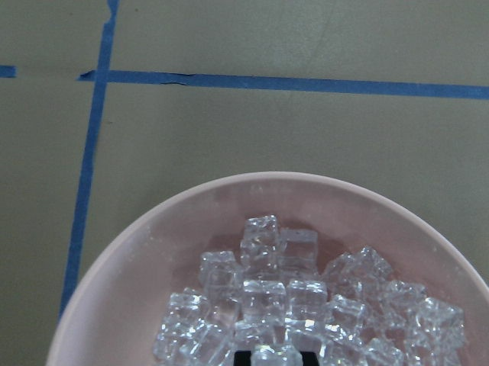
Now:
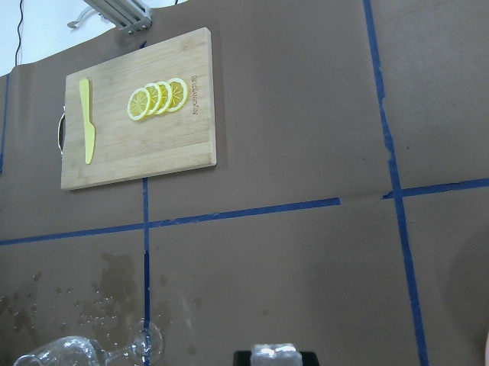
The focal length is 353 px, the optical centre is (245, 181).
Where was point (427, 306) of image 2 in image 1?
[91, 253]
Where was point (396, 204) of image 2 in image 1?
[94, 92]
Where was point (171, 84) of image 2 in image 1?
out of view
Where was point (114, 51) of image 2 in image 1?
out of view
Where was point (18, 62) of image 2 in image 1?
out of view
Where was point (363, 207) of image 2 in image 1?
[46, 87]
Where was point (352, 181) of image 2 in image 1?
[43, 46]
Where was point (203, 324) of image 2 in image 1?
out of view
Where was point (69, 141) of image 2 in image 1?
out of view
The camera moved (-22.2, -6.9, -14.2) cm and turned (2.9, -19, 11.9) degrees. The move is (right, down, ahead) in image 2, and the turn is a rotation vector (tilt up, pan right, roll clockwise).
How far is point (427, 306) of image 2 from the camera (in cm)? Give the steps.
Match in image 1: (91, 253)
Lens distortion: small
Without the rotation = (91, 253) rotated by (-2.9, 19, -11.9) degrees = (233, 283)
Disparity in x = 233 - 427 = -194 px
Pixels from centre = 233 - 245 = -12 px
Depth = (focal length · move right - pixels from centre · move ahead) / disparity = (353 · (-22.2) - (-12) · (-14.2)) / (-194) = (-7836.6 - 170.4) / (-194) = -8007 / (-194) = 41.3 cm
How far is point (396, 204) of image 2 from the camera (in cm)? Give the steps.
Match in image 1: (94, 92)
Lens distortion: small
Without the rotation = (94, 92) rotated by (-2.9, 19, -11.9) degrees = (208, 136)
Disparity in x = 208 - 396 = -188 px
Pixels from centre = 208 - 245 = -37 px
Depth = (focal length · move right - pixels from centre · move ahead) / disparity = (353 · (-22.2) - (-37) · (-14.2)) / (-188) = (-7836.6 - 525.4) / (-188) = -8362 / (-188) = 44.5 cm
